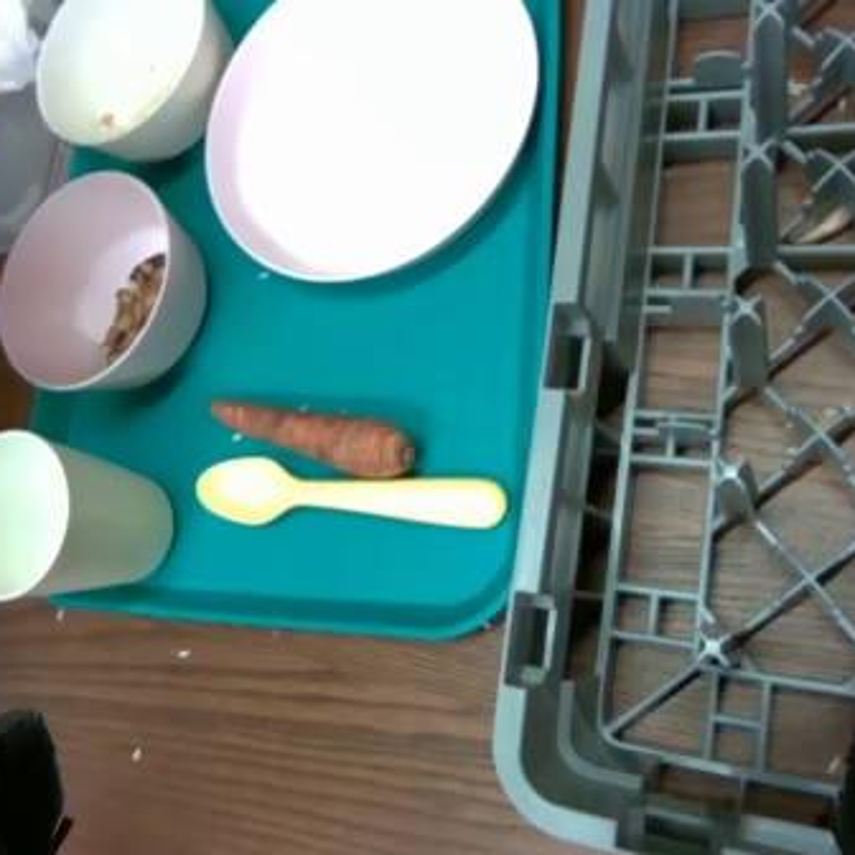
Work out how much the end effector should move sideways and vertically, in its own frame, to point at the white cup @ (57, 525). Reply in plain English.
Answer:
To center the white cup @ (57, 525) on the tool axis, the gripper moves 17.4cm left and 10.8cm down.
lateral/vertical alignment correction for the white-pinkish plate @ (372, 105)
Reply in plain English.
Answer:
The lateral and vertical move bringing the gripper in line with the white-pinkish plate is 4.2cm left and 5.8cm up.
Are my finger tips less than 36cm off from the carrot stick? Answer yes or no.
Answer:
Yes
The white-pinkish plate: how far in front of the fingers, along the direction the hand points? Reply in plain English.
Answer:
Depth-wise, along the approach, the white-pinkish plate lies in front of the fingers by 39.9cm.
